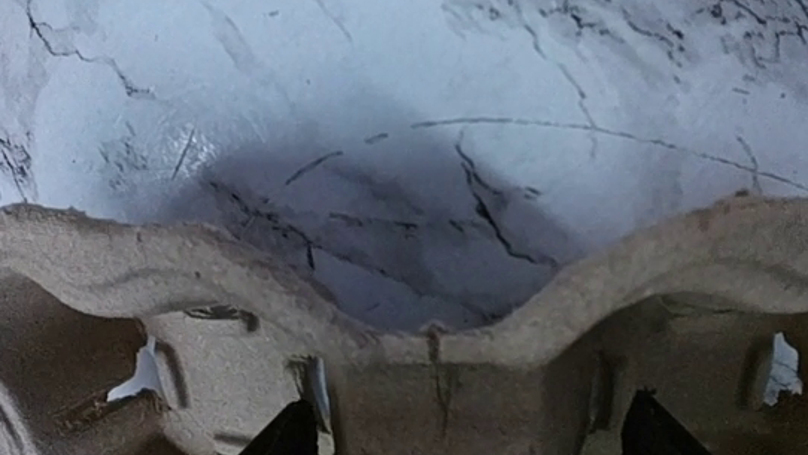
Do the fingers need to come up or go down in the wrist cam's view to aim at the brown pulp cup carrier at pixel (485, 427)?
Up
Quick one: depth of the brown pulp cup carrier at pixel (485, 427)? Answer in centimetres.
Approximately 6.5 cm
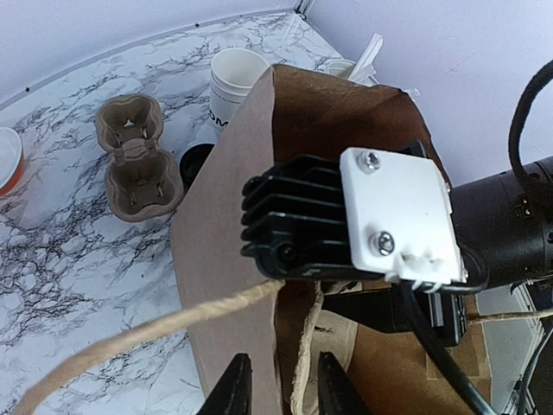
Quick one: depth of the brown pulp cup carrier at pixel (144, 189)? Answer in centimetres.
Approximately 39.6 cm
